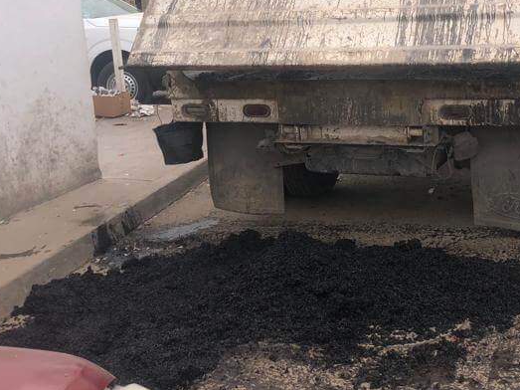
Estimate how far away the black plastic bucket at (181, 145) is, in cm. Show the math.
Opposite edges: (155, 136), (203, 136)
Physical size ~ 31.4 cm
Size in pixels = 203 - 155 = 48 px
Focal length ~ 760 px
Distance = focal length * physical size / size in pixels = 760 * 31.4 / 48 = 497.2 cm
